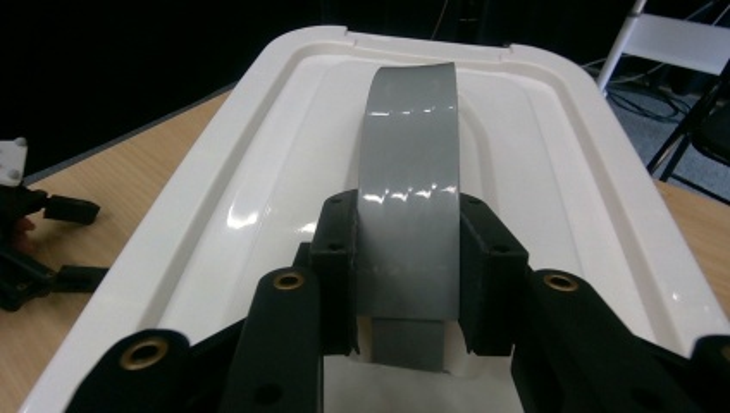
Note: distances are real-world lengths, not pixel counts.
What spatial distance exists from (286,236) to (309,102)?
86 mm

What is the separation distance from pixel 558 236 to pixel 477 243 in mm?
54

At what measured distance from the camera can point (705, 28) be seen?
1.318 m

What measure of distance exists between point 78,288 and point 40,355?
5.4 centimetres

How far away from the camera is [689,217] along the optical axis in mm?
387

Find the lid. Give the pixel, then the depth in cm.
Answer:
(283, 181), 13.3 cm

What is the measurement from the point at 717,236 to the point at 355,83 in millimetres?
411

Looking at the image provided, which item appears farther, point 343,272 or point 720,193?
point 720,193

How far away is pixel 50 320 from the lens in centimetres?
30.8

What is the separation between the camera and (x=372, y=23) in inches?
56.86

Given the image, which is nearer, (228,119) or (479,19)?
(228,119)

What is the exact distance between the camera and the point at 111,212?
0.393 metres

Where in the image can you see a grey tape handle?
(405, 197)

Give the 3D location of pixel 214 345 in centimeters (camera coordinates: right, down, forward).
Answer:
(-2.5, 2.3, 6.3)

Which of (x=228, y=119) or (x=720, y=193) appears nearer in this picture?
(x=228, y=119)

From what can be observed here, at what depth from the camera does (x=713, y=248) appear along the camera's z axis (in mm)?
360

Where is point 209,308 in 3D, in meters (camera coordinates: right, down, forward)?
(-0.038, 0.025, 0.092)

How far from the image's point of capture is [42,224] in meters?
0.382

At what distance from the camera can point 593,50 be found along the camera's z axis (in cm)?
183.5
